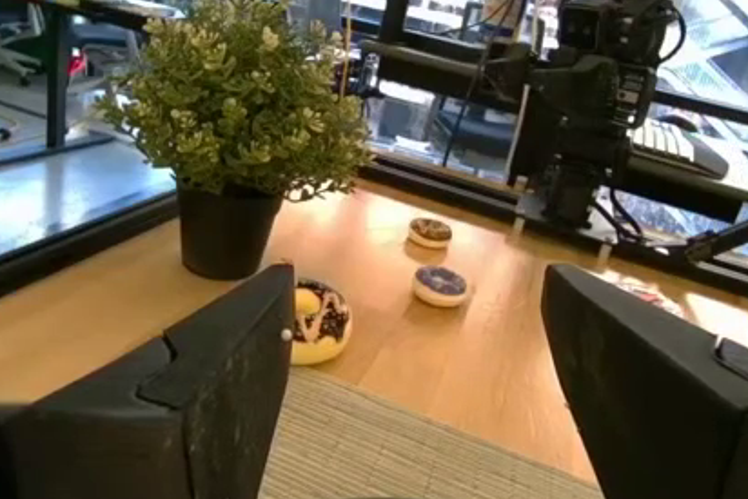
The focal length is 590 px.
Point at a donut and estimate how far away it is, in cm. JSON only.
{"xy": [443, 291], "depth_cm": 50.7}
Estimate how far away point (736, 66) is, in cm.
295.5
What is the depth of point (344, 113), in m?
0.43
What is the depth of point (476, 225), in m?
0.72
